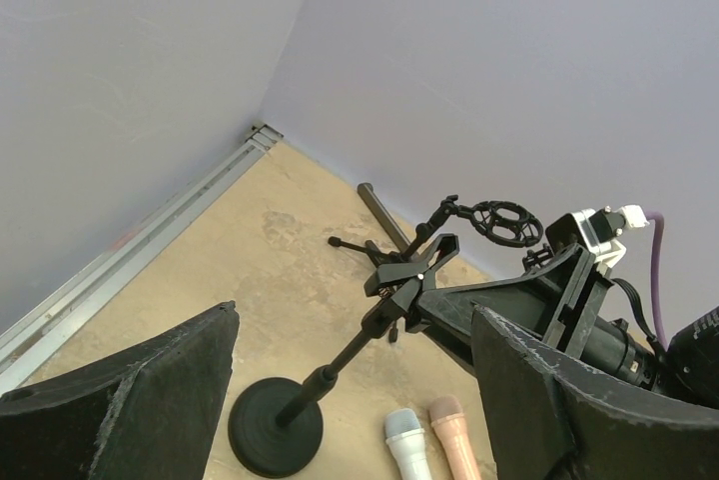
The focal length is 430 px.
Would lining up on the black round-based clip stand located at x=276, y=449 mean heading right? Yes or no? -> no
what is distance of the black round-based clip stand to the camera
Use inches. -> 18.2
